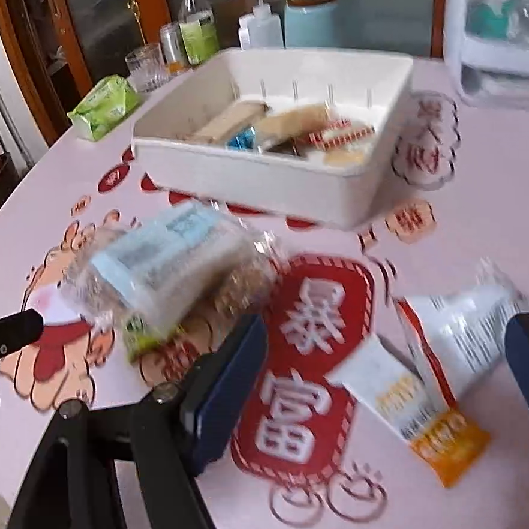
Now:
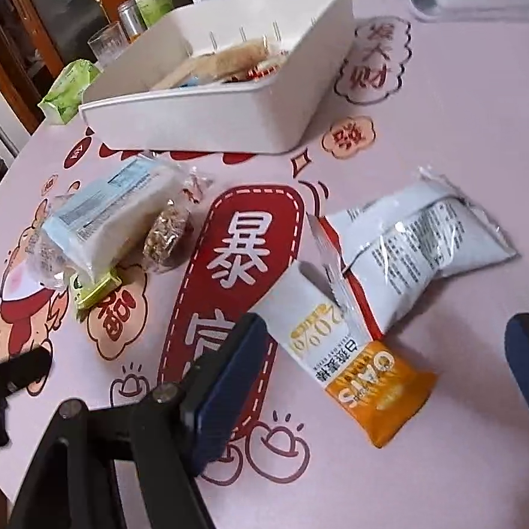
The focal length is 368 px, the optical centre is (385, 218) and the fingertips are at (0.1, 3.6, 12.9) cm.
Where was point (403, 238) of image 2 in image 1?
[481, 327]
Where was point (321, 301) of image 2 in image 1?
[404, 373]
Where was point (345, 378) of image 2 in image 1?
[425, 436]
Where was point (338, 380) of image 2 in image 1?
[420, 438]
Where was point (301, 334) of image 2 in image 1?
[386, 400]
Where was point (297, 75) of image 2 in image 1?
[375, 163]
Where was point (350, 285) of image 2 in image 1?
[429, 362]
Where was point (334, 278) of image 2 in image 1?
[417, 356]
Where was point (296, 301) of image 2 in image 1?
[380, 372]
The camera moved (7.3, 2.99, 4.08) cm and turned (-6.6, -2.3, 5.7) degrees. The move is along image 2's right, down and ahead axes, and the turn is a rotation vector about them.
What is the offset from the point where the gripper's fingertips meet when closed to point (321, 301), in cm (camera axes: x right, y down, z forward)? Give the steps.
In image 1: (404, 373)
Lens distortion: small
Without the rotation = (404, 373) rotated by (6.6, 2.3, -5.7) degrees = (430, 322)
Shift in x = 430 − 321 = 109 px
Pixels from centre = 430 − 385 = 45 px
Depth = (focal length × move right − pixels from centre × move ahead) / shift = (368 × 7.3 − 45 × 4.08) / 109 = (2686.4 − 183.6) / 109 = 2502.8 / 109 = 23.0 cm
Right of the camera ≈ -4.1 cm
Down from the camera ≈ 5.3 cm
Offset = (right, down, depth) − fingertips = (-4.1, 5.3, 23.0) − (0.1, 3.6, 12.9) = (-4.2, 1.7, 10.1) cm
Between the fingers? no
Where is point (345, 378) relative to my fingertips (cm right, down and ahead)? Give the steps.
In image 1: (425, 436)
Lens distortion: too large to triangulate
Depth by eye ≈ 19.2 cm
Right of the camera ≈ -2.3 cm
Down from the camera ≈ 9.0 cm
Offset = (right, down, depth) − fingertips = (-2.3, 9.0, 19.2) − (0.1, 3.6, 12.9) = (-2.4, 5.4, 6.3) cm
Between the fingers? no
